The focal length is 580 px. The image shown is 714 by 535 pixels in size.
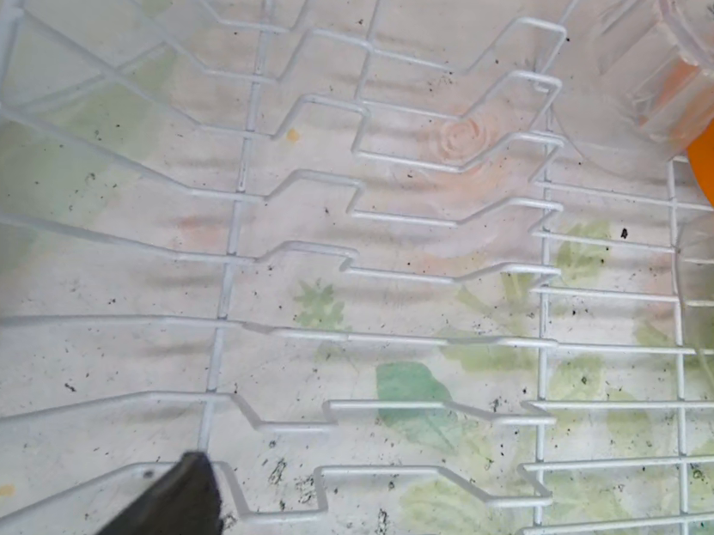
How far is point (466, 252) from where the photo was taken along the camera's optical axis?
12.01 inches

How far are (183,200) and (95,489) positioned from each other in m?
0.112

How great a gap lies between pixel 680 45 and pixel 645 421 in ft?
0.647

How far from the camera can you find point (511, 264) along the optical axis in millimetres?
306

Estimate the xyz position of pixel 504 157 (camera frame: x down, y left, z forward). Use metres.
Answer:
(-0.057, -0.082, 0.311)

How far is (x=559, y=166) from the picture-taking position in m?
0.315

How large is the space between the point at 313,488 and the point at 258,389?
0.157 feet

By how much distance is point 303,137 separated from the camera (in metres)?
0.300

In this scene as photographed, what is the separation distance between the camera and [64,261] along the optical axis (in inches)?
11.21

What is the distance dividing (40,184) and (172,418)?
0.108 m

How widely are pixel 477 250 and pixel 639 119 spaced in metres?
0.106

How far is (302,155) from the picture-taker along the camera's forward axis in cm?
29.9

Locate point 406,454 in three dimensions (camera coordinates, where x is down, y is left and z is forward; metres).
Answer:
(0.081, -0.027, 0.295)

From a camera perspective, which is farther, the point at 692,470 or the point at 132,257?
the point at 692,470

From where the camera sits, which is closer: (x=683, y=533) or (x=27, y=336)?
(x=27, y=336)

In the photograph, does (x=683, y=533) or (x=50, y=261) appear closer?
(x=50, y=261)

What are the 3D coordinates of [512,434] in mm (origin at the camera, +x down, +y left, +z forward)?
(78, -81, 302)

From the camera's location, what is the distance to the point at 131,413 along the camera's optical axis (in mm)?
284

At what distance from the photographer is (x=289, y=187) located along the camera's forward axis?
298 mm

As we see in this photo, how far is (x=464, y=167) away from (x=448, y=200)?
1.9 centimetres

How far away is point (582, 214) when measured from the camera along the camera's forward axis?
315 mm
